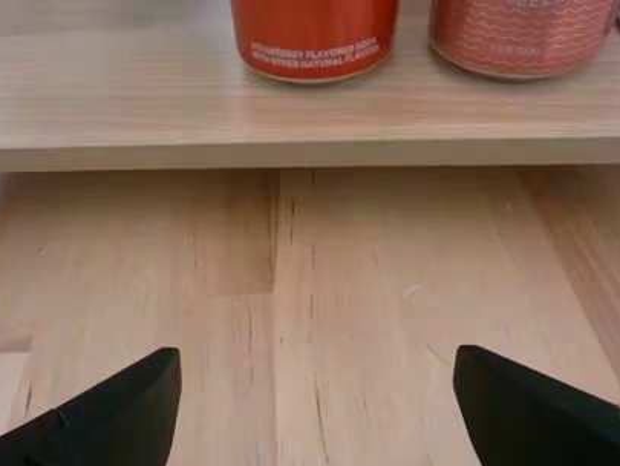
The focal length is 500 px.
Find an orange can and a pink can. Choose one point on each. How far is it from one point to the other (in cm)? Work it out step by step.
Orange can: pixel (314, 39), depth ≈ 17.2 cm
Pink can: pixel (524, 39), depth ≈ 16.8 cm
Difference across the image ≈ 7.1 cm
Depth difference = 17.2 − 16.8 = 0.4 cm
Straight-line distance = √(difference across the image² + depth difference²) = √(7.1² + 0.4²) = 7.1 cm
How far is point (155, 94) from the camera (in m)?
0.207
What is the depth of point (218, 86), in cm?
20.6
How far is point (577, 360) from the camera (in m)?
0.161
